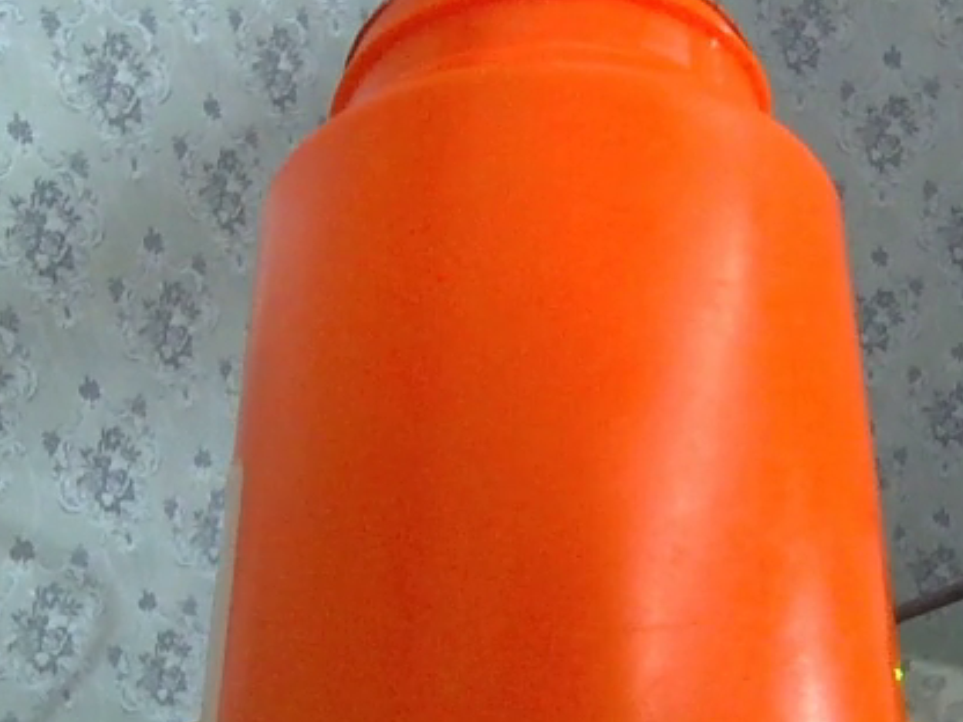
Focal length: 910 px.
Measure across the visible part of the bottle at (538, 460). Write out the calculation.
True span ≈ 4.6 cm
Edges: (237, 460), (873, 460)
Span in pixels = 873 − 237 = 636 px
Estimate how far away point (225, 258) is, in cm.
53.9
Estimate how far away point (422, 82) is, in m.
0.063
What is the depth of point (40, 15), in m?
0.426
